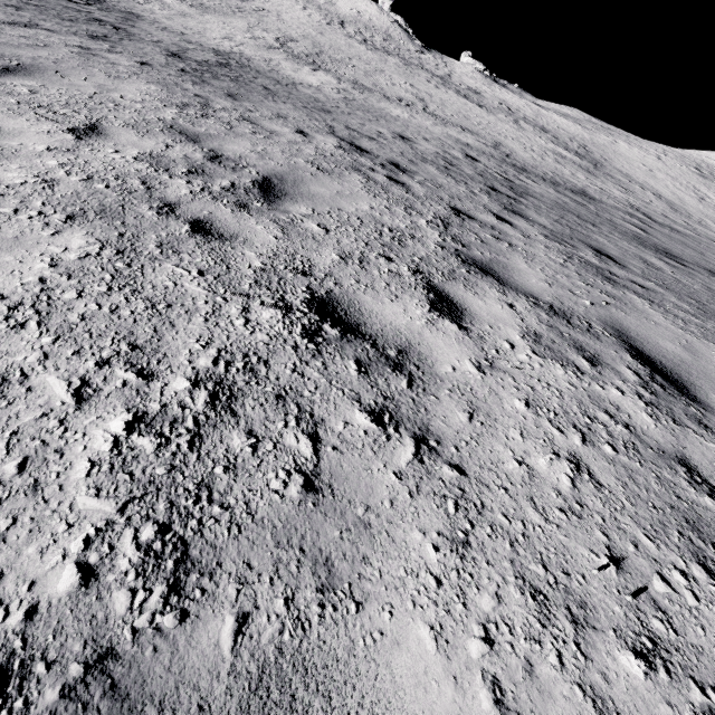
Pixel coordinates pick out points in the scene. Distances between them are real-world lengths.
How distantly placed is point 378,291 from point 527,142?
1077 inches

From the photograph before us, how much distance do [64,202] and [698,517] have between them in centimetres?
440

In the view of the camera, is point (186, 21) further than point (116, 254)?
Yes

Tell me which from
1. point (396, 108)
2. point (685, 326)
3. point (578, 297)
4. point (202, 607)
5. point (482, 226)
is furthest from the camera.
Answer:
point (396, 108)

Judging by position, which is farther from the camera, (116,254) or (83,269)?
(116,254)

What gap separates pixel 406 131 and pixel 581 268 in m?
11.5

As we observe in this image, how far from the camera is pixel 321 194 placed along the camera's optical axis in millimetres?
4211

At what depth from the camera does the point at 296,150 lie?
18.4 ft

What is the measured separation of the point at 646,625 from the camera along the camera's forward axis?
137 cm

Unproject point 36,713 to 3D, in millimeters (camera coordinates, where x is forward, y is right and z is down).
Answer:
(840, -755, 836)

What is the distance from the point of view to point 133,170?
330 cm

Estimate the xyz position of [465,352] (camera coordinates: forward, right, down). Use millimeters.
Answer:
(2492, 752, -35)

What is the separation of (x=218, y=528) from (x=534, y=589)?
3.94ft

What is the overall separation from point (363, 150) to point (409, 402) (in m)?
7.12

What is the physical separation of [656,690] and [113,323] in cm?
268

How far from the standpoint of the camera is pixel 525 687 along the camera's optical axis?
112 cm

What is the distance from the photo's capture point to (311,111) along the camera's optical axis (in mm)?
9883

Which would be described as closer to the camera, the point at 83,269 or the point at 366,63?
the point at 83,269

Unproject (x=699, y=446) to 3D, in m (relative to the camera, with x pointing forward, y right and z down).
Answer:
(2.36, 2.26, 0.59)

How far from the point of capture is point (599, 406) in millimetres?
2414

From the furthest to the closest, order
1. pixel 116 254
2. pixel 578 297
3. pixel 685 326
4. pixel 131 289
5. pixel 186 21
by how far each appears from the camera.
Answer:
pixel 186 21 > pixel 685 326 > pixel 578 297 > pixel 116 254 > pixel 131 289

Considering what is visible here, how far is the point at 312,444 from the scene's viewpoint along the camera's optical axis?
1599mm

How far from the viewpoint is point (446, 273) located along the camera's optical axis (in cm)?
346
